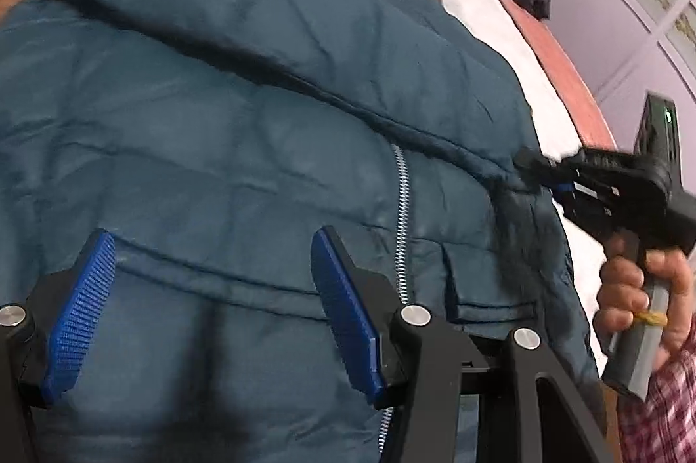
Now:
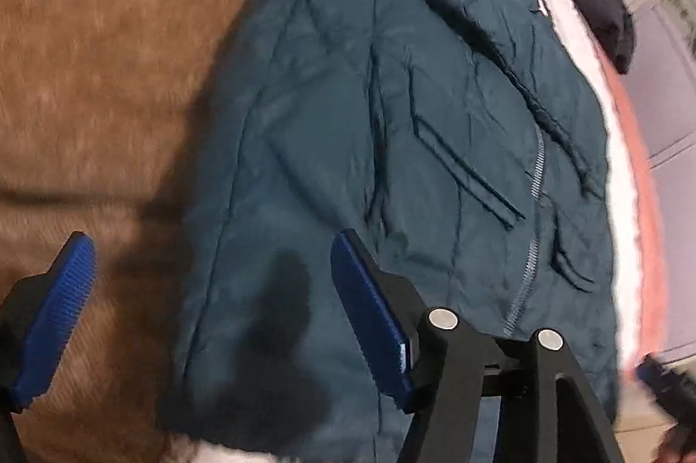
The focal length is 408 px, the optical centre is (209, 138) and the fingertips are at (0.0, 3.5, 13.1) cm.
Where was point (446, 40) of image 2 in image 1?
[201, 87]
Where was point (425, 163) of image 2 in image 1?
[118, 294]
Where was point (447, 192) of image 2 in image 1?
[173, 320]
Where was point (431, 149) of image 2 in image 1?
[133, 272]
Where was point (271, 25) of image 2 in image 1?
out of view
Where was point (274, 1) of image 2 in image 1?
out of view
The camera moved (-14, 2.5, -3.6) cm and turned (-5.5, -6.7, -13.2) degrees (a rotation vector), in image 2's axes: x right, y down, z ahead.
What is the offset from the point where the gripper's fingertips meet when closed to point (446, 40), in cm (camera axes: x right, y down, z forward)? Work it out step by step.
In image 1: (201, 87)
Lens distortion: too large to triangulate
Depth: about 24.9 cm
Right of the camera: about 16.9 cm
Down from the camera: about -7.0 cm
From the fingertips = (right, down, depth) - fingertips = (16.9, -7.0, 24.9) - (0.0, 3.5, 13.1) = (16.9, -10.5, 11.8) cm
Would closing now pinch that exact spot? no
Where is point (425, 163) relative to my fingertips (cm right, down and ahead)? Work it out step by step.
In image 1: (118, 294)
Lens distortion: too large to triangulate
Depth: about 19.4 cm
Right of the camera: about 11.4 cm
Down from the camera: about 1.3 cm
From the fingertips = (right, down, depth) - fingertips = (11.4, 1.3, 19.4) - (0.0, 3.5, 13.1) = (11.4, -2.2, 6.3) cm
Would closing now pinch that exact spot? no
